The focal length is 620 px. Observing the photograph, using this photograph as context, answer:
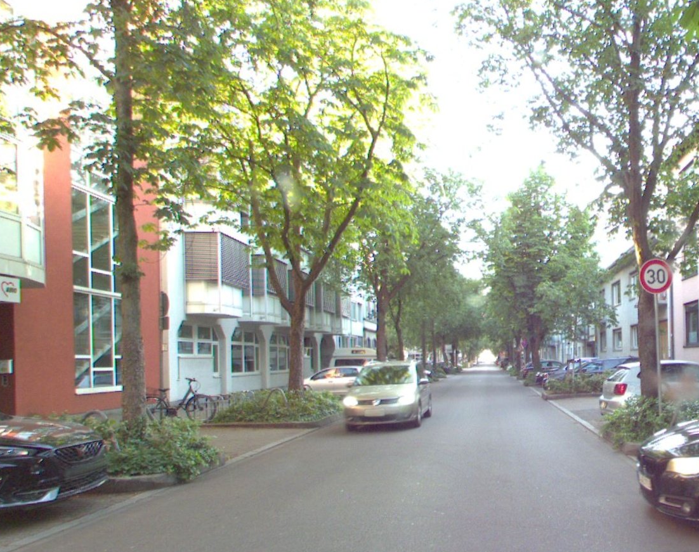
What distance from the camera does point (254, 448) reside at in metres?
12.6

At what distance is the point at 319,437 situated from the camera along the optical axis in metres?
13.8

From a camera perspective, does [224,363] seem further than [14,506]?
Yes

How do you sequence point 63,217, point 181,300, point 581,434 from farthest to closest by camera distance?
point 181,300, point 63,217, point 581,434

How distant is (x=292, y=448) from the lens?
12419mm

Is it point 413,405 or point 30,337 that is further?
point 30,337

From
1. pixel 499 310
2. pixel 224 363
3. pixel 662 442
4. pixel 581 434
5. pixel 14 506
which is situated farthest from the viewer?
pixel 499 310

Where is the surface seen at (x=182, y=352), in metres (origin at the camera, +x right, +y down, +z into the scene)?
(-5.79, 3.02, 25.92)

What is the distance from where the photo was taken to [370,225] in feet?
63.3

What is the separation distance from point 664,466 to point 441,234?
2577cm

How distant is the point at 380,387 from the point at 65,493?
8.58 meters

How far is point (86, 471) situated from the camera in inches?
303

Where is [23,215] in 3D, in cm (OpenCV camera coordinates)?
(-638, -109, 1575)

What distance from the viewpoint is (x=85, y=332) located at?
72.0 feet

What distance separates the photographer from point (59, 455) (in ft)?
24.5

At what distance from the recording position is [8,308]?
17457 mm

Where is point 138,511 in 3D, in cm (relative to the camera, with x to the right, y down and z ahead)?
(-219, 261, 751)

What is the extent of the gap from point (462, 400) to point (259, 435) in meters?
11.0

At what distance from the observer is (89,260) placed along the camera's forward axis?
20.6 metres

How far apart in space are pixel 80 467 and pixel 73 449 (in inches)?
8.1

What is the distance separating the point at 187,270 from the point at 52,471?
707 inches

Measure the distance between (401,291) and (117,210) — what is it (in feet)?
85.8

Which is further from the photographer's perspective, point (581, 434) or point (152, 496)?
point (581, 434)
